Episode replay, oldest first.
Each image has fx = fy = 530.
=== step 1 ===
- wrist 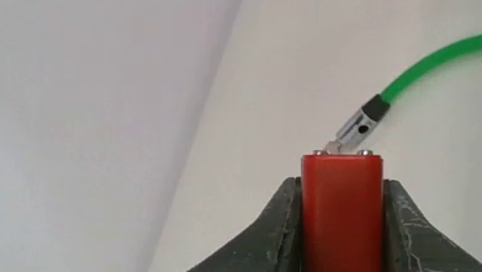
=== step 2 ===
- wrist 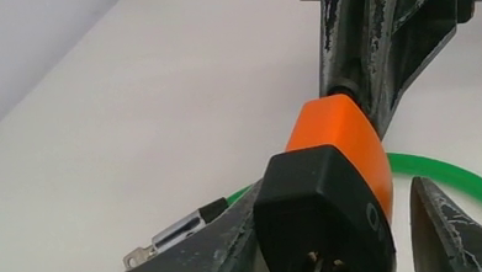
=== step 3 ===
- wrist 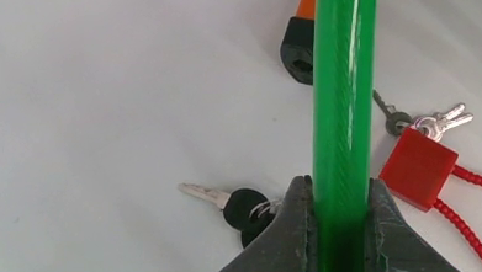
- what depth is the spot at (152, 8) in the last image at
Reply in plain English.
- Measured from the camera, the spot at (152, 8) in the last image is 34.4cm away.
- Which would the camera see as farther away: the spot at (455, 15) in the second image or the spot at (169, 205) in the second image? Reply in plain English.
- Of the spot at (455, 15) in the second image and the spot at (169, 205) in the second image, the more remote from the camera is the spot at (169, 205) in the second image.
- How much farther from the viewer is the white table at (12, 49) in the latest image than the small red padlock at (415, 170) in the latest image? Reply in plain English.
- With the small red padlock at (415, 170) in the latest image set to zero depth, the white table at (12, 49) in the latest image sits at 10.7cm.
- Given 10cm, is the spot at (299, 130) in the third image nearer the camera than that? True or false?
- false
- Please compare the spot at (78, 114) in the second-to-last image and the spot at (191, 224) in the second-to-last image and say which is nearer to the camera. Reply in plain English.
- Between the spot at (191, 224) in the second-to-last image and the spot at (78, 114) in the second-to-last image, the nearer to the camera turns out to be the spot at (191, 224) in the second-to-last image.
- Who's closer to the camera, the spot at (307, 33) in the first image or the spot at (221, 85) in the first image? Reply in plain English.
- Looking at the spot at (307, 33) in the first image and the spot at (221, 85) in the first image, the camera sits closer to the spot at (307, 33) in the first image.
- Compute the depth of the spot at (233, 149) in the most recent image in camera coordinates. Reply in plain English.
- The camera's distance to the spot at (233, 149) in the most recent image comes out to 30.4cm.
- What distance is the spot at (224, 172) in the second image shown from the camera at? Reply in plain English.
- Seen from the camera, the spot at (224, 172) in the second image shown lies at a depth of 44.8cm.
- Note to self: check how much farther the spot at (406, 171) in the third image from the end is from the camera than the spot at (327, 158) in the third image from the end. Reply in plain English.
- Relative to the spot at (327, 158) in the third image from the end, the spot at (406, 171) in the third image from the end is further back by 32.1cm.
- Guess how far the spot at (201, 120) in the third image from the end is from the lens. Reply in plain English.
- The distance from the camera to the spot at (201, 120) in the third image from the end is 84.1cm.
